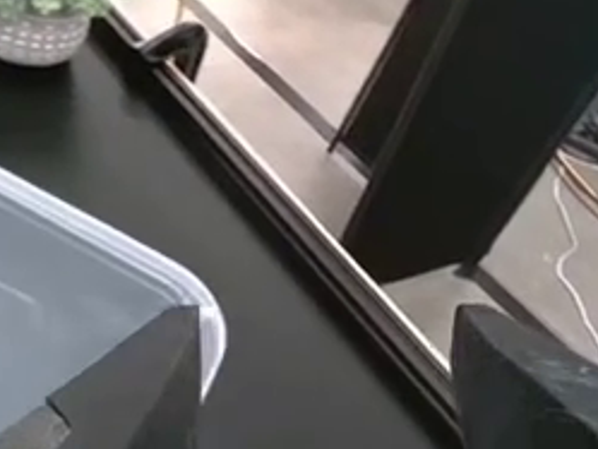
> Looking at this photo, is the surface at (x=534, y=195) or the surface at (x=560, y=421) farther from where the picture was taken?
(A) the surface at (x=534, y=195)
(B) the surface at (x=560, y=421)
A
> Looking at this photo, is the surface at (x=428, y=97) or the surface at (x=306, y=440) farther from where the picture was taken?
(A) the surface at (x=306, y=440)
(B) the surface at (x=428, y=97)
B
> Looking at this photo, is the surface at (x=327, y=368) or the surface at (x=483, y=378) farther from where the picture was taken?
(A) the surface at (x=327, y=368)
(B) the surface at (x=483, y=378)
A
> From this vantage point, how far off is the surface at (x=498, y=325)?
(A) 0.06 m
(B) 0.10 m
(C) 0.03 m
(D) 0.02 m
B
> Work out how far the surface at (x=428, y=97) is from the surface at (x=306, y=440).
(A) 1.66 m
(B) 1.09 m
B
